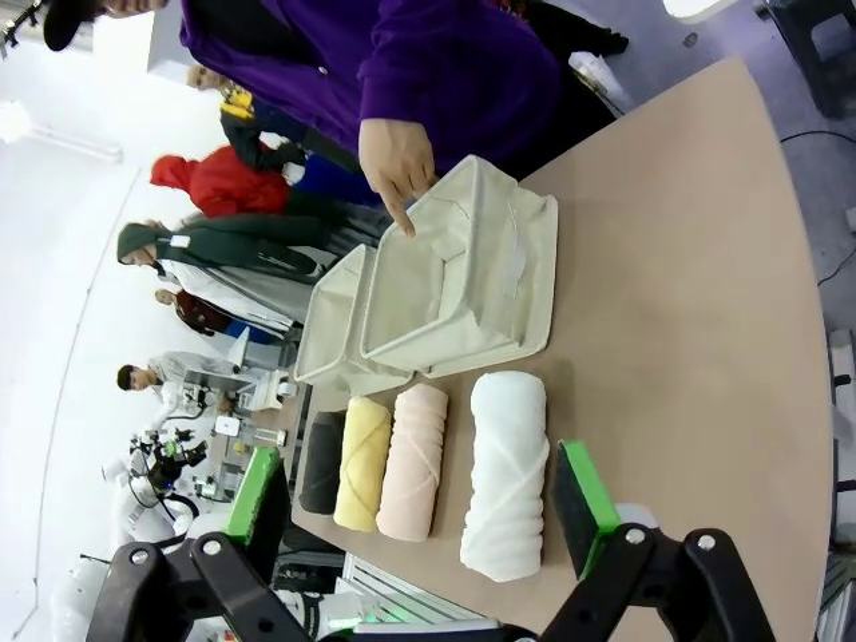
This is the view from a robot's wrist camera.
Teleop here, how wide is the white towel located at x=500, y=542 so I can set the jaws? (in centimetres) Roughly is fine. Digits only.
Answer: 7
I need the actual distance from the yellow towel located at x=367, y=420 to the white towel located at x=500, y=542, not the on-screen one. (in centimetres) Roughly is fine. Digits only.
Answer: 41
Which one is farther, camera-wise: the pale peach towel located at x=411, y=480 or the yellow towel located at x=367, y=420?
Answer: yellow towel
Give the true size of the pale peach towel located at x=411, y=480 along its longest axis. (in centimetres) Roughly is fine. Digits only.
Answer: 21
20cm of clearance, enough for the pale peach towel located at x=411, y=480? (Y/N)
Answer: Y
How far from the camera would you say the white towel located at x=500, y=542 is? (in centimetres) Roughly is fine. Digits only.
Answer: 43
